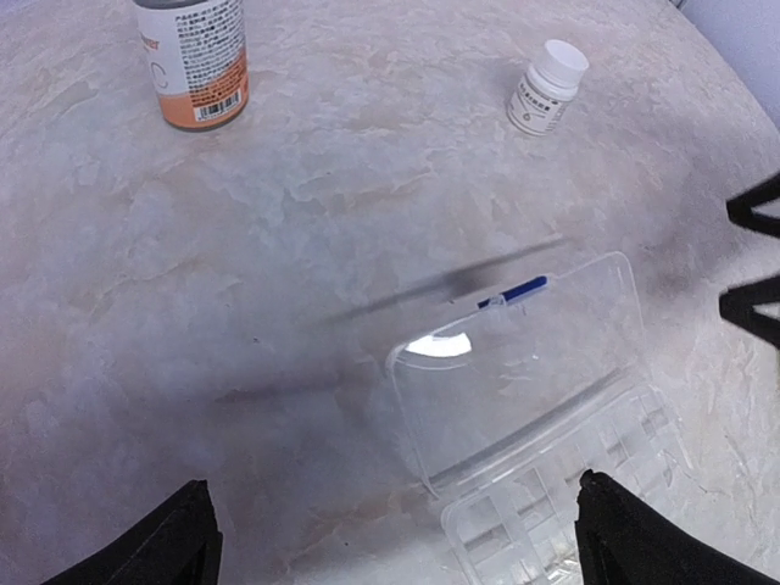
Report the 3D vector pointing from the gripper's fingertips to the lid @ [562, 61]. Axes: x right, y down, z forward. Units: centimetres. Answer: [9.5, -18.0, 11.0]
Using the camera's axis convention (x right, y down, z forward), give the vector in centimetres that goes from the gripper's fingertips to the bottle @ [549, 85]. Answer: [9.1, -17.1, 12.5]
